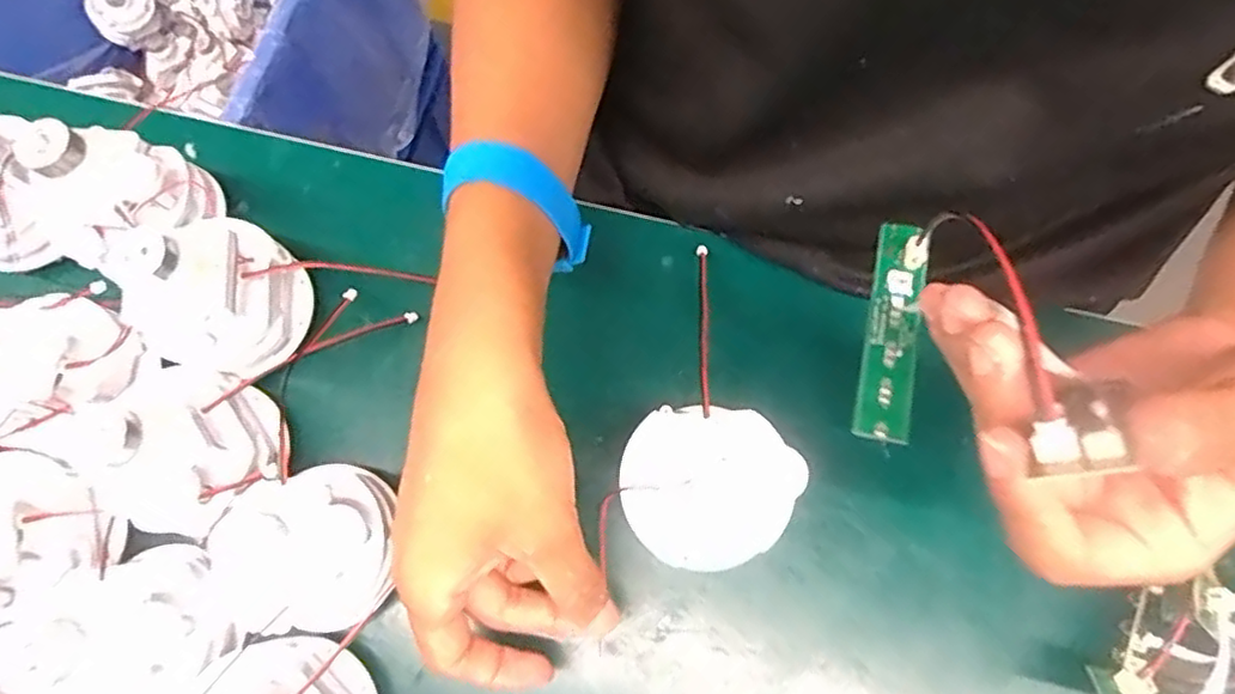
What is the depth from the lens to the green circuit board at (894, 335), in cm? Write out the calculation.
Edges: (909, 224), (879, 441)
True span parallel to the image plane ≈ 7.7 cm
Span in the image = √((909 - 879)² + (441 - 224)²) = 219 px
Focal length ≈ 710 px
Distance = focal length × true span / span in the image = 710 × 7.7 / 219 = 25.0 cm
